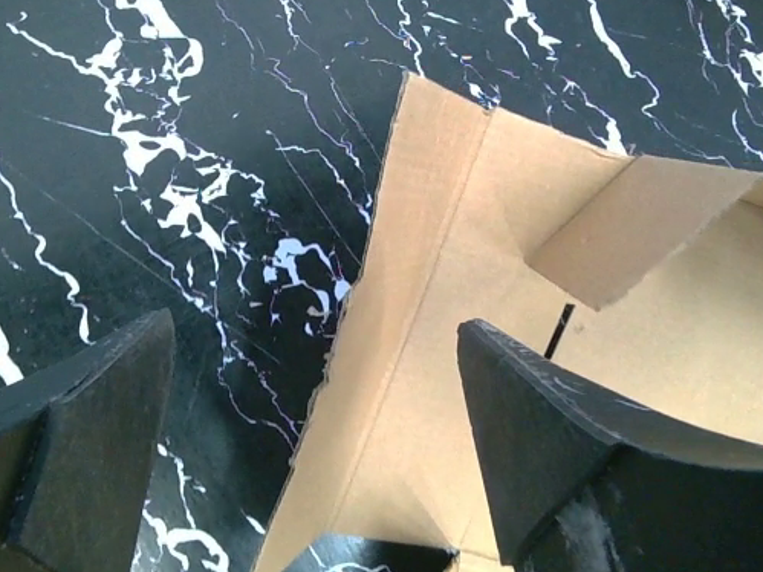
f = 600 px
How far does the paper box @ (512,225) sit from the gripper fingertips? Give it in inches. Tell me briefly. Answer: About 4.0 inches.
